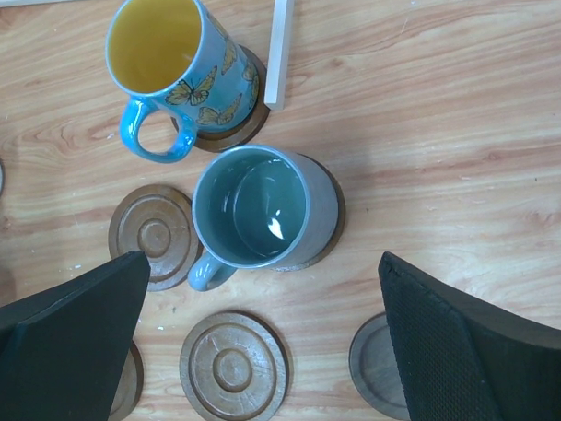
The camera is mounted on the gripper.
| point (416, 88) camera depth | 34.8 cm |
| camera range to point (542, 344) | 6.5 cm |
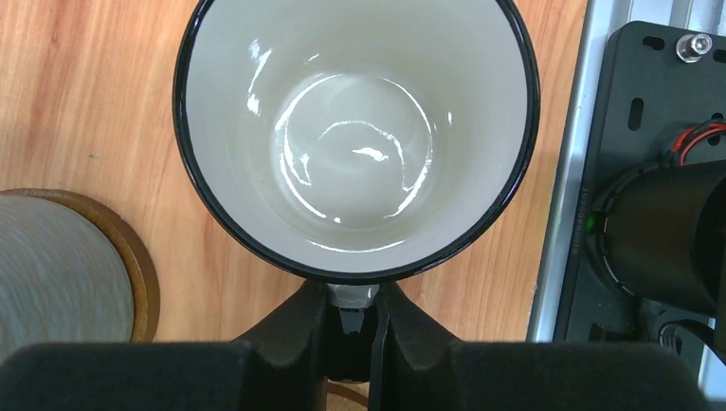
| point (299, 205) camera depth | 13.1 cm |
| camera range to point (400, 243) | 11.2 cm |
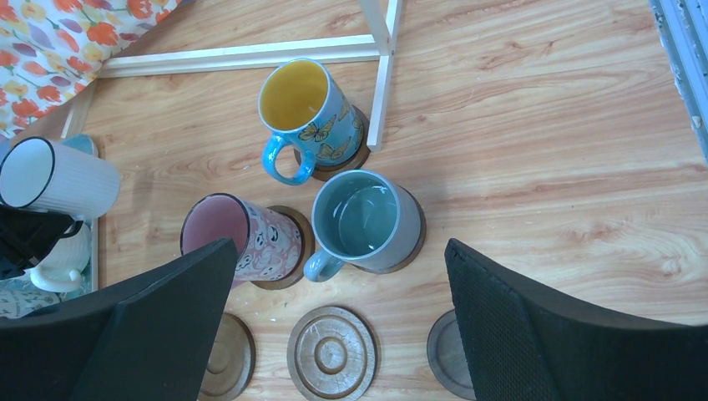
| point (93, 367) camera depth | 6.9 cm |
| camera range to point (414, 166) | 44.0 cm |
